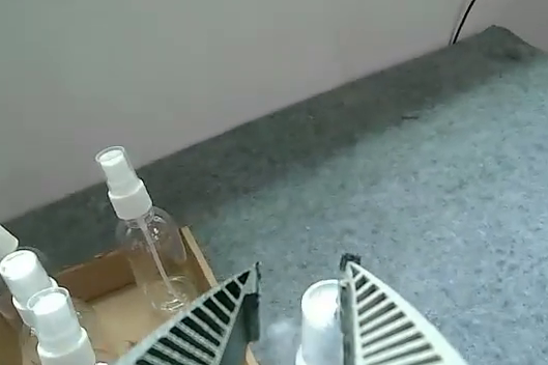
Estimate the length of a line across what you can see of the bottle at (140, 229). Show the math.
True span ≈ 3.7 cm
Edge pixels: (117, 240), (170, 216)
Apparent span = √((170 - 117)² + (240 - 216)²) = 58 px
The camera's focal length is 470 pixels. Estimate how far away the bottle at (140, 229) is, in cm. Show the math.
Distance = focal length · true span / apparent span = 470 · 3.7 / 58 = 30.0 cm
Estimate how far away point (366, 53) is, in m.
0.56
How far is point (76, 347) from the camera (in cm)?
21.2
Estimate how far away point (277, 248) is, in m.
0.40
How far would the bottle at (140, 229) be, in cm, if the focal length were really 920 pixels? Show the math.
Distance = focal length · true span / apparent span = 920 · 3.7 / 58 = 58.7 cm
